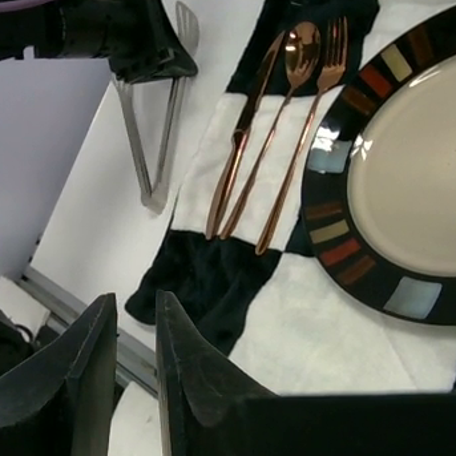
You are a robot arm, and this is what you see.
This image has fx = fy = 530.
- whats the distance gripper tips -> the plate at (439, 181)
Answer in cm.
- Roughly 27.5 centimeters
